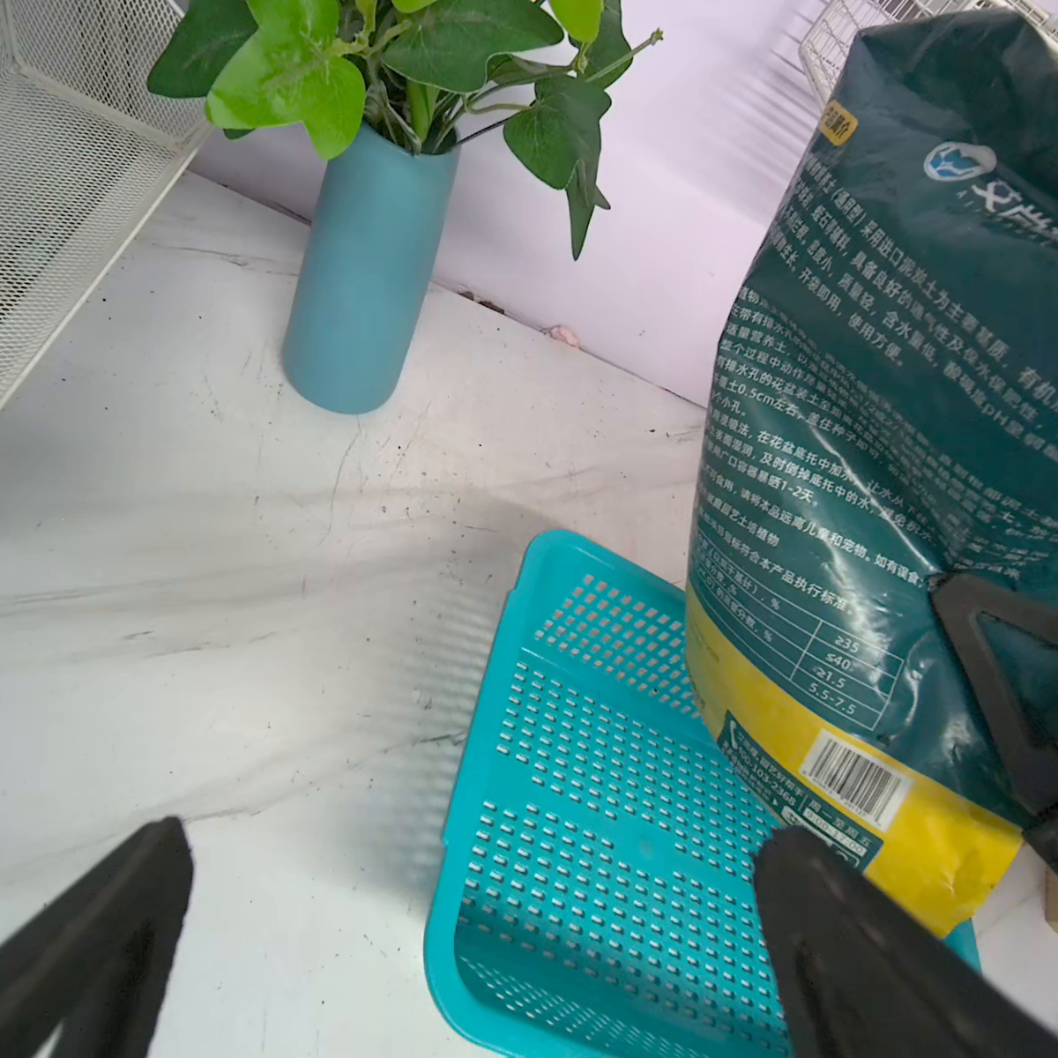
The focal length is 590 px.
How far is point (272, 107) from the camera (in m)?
0.212
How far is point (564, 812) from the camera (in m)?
0.416
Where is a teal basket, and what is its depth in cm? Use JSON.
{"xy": [593, 931], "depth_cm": 38.5}
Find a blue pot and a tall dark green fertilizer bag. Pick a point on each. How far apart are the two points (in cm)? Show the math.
Blue pot: at (382, 207), depth ≈ 35.8 cm
Tall dark green fertilizer bag: at (1028, 372), depth ≈ 18.3 cm
Offset in the image plane ≈ 26.7 cm
Depth offset = 35.8 − 18.3 = 17.5 cm
Distance = √(offset in the image plane² + depth offset²) = √(26.7² + 17.5²) = 31.9 cm
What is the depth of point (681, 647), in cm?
43.9
